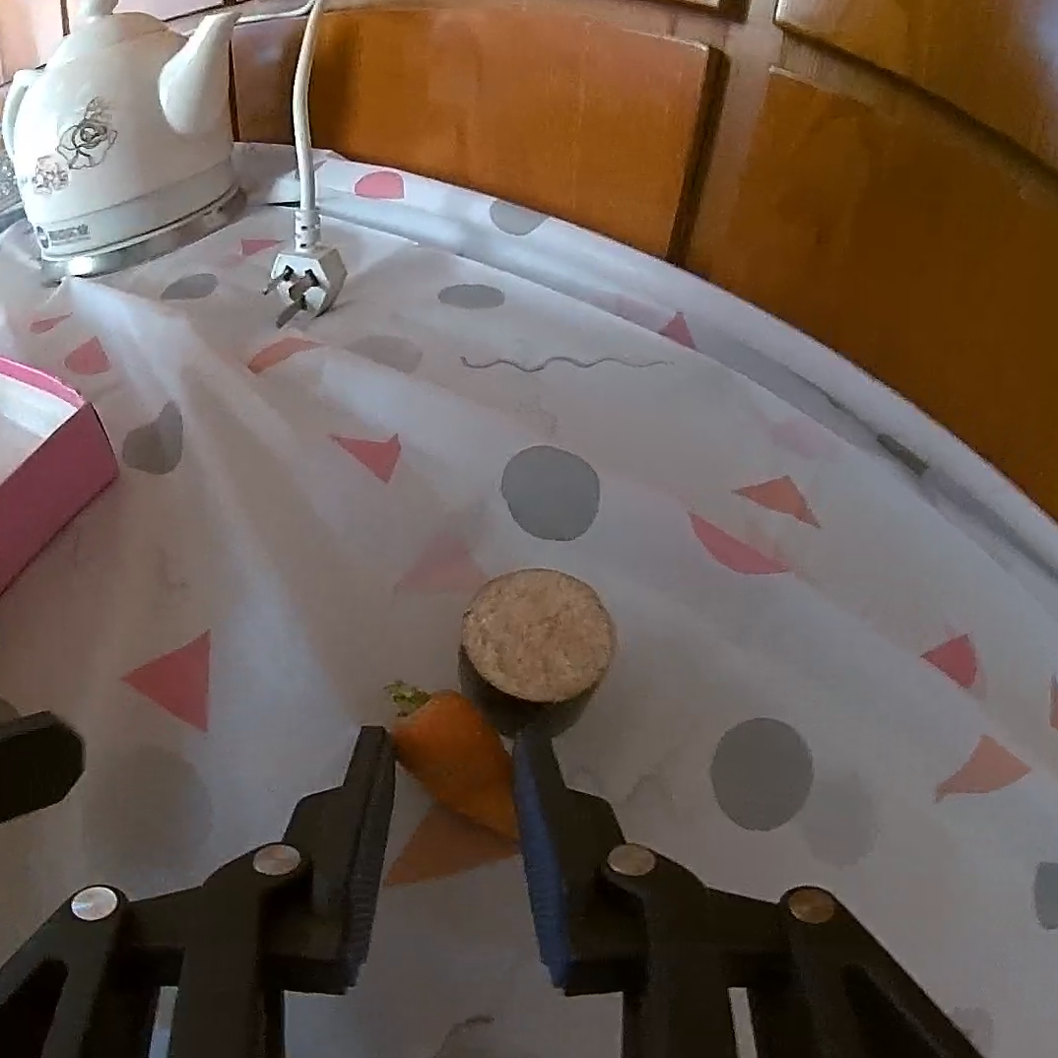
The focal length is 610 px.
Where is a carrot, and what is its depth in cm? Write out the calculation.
Location: (445, 741)
Opposite edges: (426, 788), (490, 725)
Size in pixels = sqrt((490 - 426)^2 + (788 - 725)^2) = 90 px
Real size ≈ 1.8 cm
Depth = focal length * real size / size in pixels = 610 * 1.8 / 90 = 12.2 cm
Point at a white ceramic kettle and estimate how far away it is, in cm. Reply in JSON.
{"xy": [117, 132], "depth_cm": 23.4}
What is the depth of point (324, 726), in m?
0.143
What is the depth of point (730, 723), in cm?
15.0
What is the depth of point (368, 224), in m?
0.310
